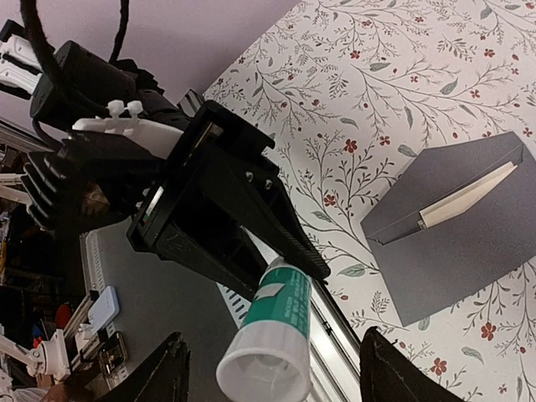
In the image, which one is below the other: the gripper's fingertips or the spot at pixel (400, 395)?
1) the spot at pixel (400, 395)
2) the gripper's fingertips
1
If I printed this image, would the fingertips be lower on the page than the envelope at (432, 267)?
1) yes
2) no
1
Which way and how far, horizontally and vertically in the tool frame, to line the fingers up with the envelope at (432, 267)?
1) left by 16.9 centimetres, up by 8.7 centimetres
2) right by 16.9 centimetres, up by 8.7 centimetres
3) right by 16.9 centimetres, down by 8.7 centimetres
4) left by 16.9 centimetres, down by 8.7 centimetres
3
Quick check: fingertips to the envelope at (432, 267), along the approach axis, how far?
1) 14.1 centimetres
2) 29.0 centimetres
1
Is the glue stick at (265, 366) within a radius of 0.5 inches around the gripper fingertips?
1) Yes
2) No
2
